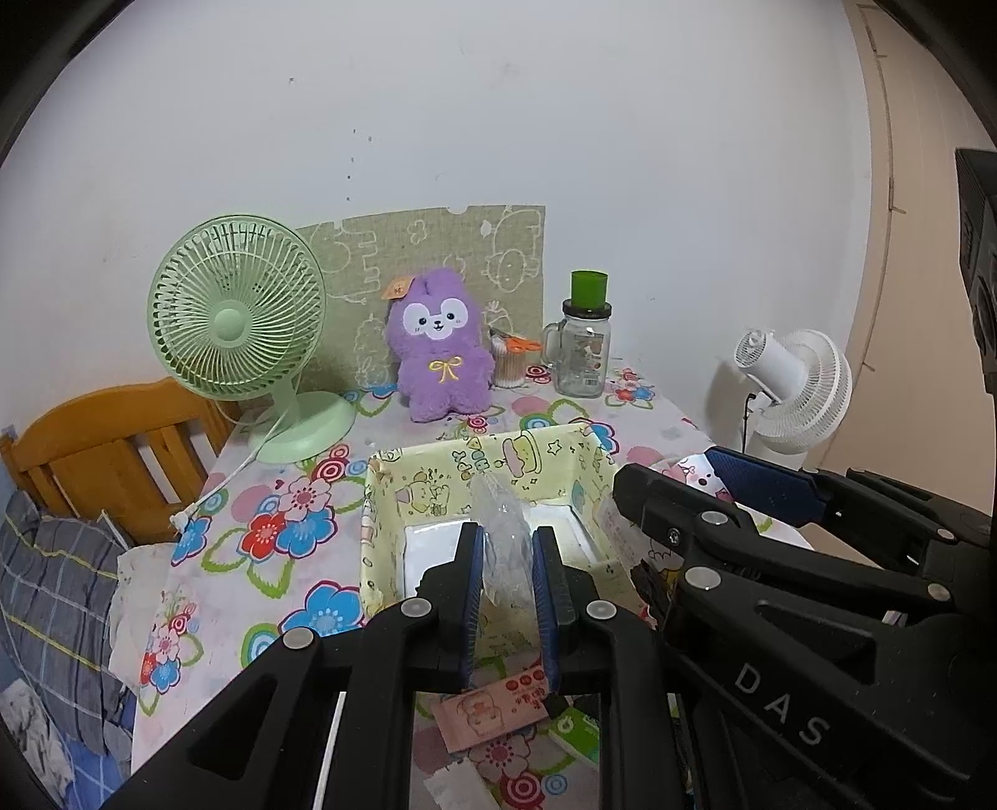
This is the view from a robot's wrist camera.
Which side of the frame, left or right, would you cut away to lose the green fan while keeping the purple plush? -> left
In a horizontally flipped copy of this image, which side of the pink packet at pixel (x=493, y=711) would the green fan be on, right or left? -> right
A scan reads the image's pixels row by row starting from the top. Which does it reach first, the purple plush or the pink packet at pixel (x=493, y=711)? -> the purple plush
